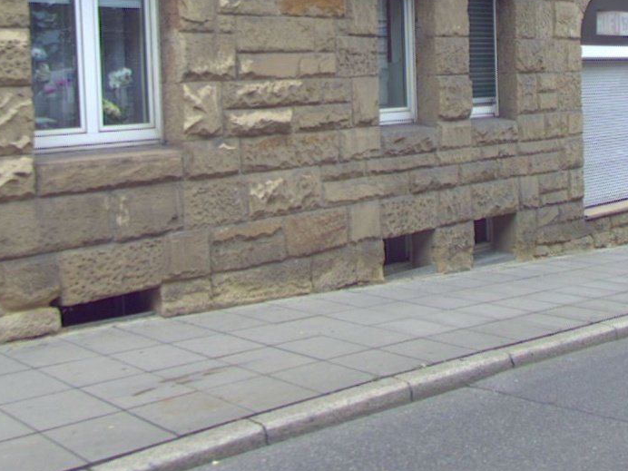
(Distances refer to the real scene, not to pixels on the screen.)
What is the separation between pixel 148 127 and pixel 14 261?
166 cm

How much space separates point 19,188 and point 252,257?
7.39 ft

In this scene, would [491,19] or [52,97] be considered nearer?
[52,97]

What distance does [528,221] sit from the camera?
35.0 feet

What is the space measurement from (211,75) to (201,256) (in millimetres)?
1408

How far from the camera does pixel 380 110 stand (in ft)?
28.7

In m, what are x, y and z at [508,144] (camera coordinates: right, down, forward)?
(2.17, -0.99, 10.28)

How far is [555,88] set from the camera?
10.9 m

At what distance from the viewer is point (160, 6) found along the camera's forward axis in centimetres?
709

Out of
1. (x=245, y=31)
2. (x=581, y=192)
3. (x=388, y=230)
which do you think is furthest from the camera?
(x=581, y=192)

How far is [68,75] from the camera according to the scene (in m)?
6.99

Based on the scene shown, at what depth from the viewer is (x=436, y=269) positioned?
954 cm

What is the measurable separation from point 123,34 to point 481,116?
14.6 ft

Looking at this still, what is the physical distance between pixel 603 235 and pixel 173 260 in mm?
6774

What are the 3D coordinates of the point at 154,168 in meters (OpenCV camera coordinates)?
(-1.23, -0.49, 6.87)

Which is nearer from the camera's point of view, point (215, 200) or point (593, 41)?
point (215, 200)

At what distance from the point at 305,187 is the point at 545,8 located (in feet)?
14.5

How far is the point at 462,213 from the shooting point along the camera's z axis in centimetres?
976

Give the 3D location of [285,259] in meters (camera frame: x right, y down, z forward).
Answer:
(-0.26, 0.19, 7.99)

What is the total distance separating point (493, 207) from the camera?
10116 mm

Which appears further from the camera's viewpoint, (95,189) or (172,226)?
(172,226)

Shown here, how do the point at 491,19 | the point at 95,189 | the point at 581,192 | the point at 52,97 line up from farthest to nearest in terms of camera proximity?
the point at 581,192
the point at 491,19
the point at 52,97
the point at 95,189

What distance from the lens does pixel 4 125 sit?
5962 mm
